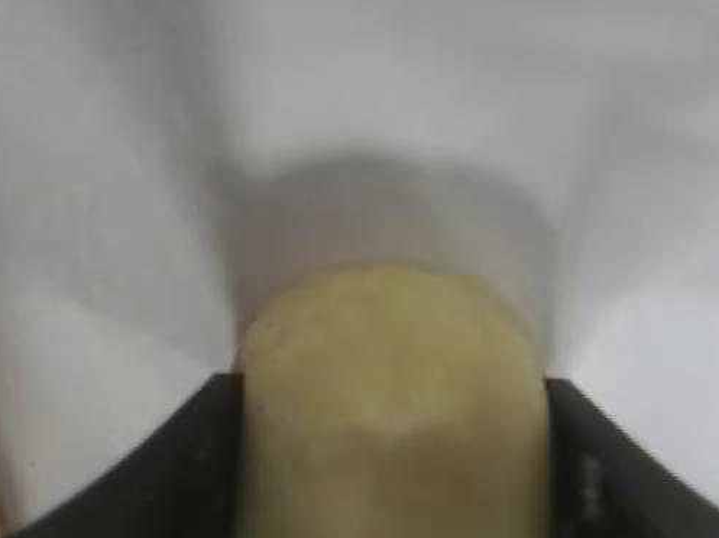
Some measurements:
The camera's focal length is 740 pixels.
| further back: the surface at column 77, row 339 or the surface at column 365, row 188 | surface at column 77, row 339 |
